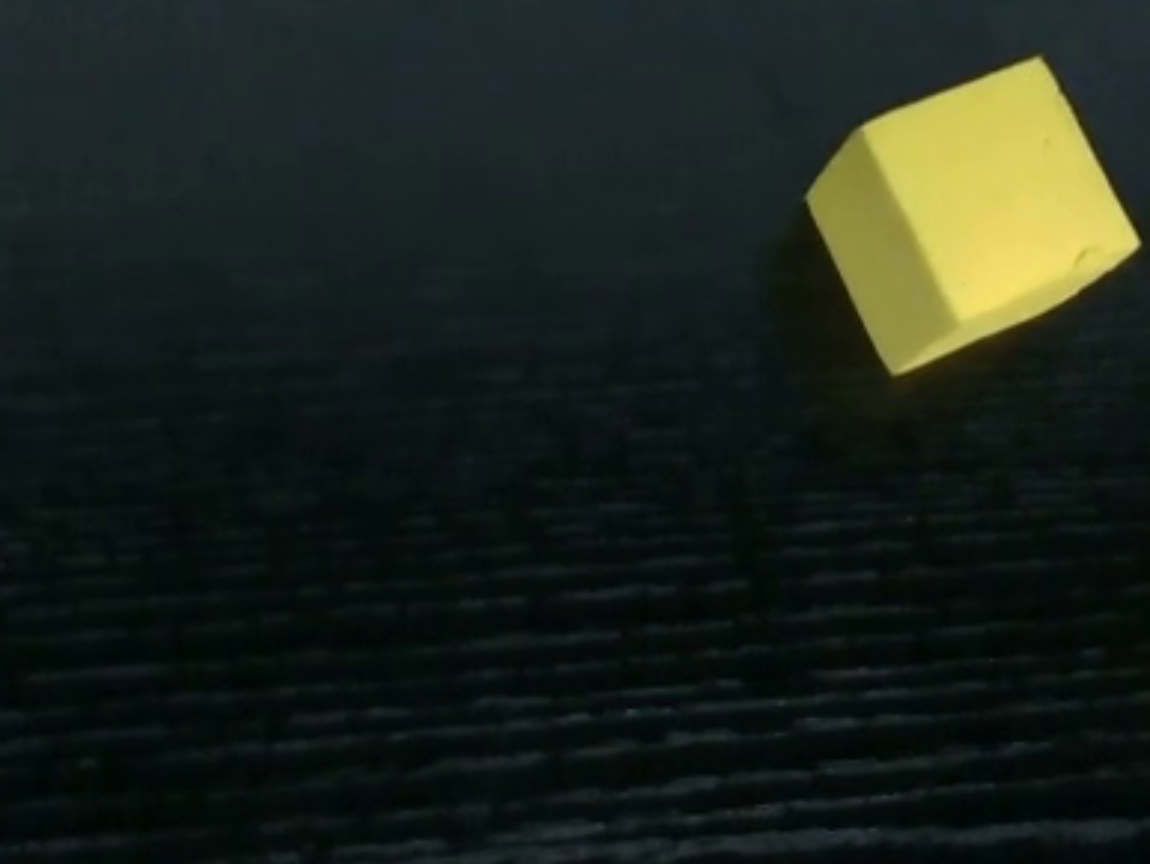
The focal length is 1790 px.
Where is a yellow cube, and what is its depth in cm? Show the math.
Position in the image: (963, 213)
Edges: (842, 273), (1090, 149)
Size in pixels = √((1090 - 842)² + (273 - 149)²) = 277 px
Real size ≈ 4.8 cm
Distance = focal length × real size / size in pixels = 1790 × 4.8 / 277 = 31.0 cm
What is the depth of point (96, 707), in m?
0.264
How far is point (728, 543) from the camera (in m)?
0.298
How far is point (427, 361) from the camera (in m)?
0.295
